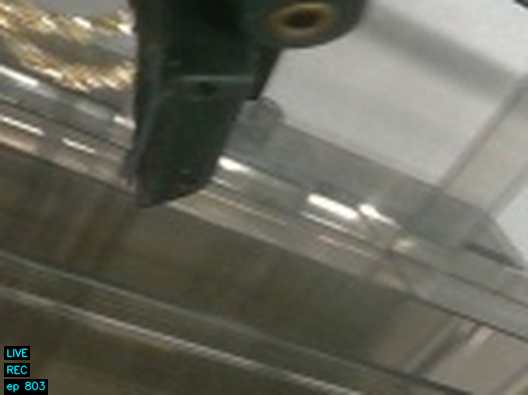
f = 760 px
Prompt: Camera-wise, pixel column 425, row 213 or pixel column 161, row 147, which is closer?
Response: pixel column 161, row 147

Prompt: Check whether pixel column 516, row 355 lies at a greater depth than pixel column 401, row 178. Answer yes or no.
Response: no

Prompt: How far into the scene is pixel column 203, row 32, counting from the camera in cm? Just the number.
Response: 7.5

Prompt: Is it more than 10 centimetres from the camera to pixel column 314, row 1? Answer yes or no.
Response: no

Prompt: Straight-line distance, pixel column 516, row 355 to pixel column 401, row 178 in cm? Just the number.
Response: 7.9

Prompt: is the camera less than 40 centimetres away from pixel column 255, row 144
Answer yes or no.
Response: yes

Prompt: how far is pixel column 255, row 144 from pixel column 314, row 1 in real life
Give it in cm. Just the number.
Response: 17.2

